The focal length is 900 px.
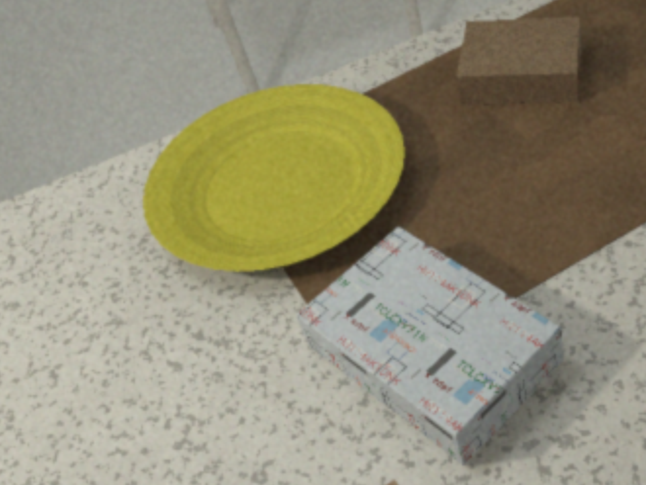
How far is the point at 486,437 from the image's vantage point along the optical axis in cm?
53.2

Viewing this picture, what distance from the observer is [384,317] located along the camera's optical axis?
57.3 centimetres

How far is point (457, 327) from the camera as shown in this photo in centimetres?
55.3

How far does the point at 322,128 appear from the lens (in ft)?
2.499

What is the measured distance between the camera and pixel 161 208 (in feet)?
2.379

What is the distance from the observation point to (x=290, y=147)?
2.489ft

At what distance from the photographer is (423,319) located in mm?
564

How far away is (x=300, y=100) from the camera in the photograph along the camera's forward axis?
779 mm

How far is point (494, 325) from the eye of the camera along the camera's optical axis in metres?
0.547

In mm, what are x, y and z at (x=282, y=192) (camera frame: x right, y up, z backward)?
(-30, 39, -724)
